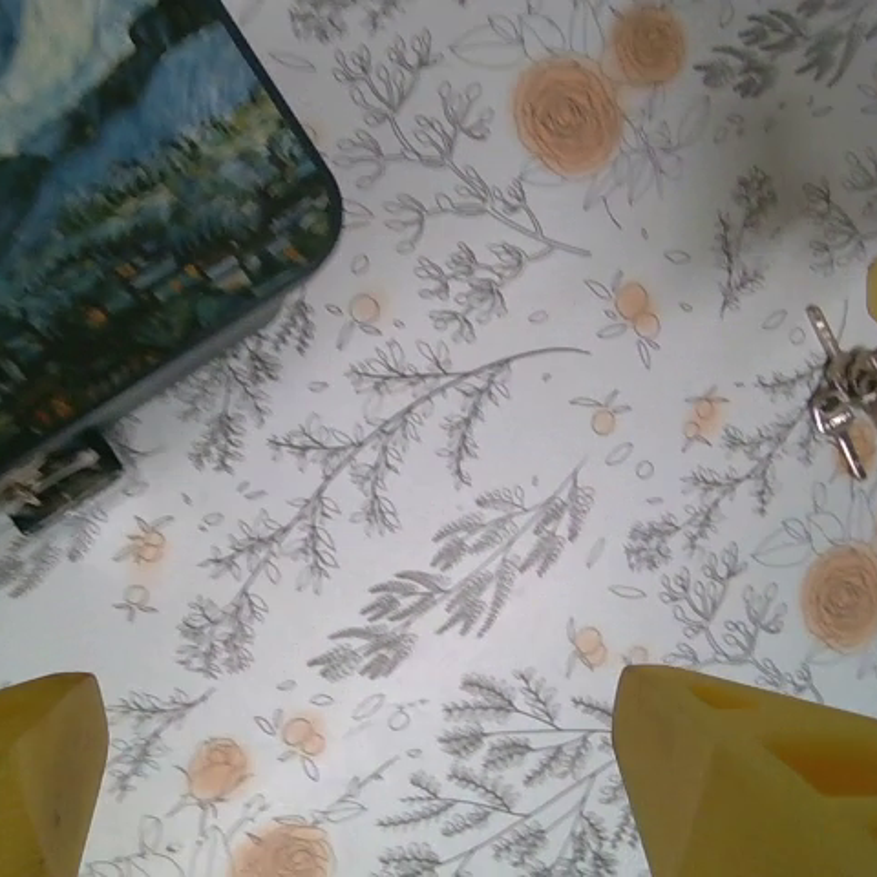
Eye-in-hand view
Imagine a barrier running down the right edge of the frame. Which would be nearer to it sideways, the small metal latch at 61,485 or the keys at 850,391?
the keys

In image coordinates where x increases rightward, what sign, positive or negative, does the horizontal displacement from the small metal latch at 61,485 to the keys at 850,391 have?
positive

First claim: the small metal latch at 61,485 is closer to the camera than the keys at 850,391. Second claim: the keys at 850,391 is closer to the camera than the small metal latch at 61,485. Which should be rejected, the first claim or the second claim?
the second claim

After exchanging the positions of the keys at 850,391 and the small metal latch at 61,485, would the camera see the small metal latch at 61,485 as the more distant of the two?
yes

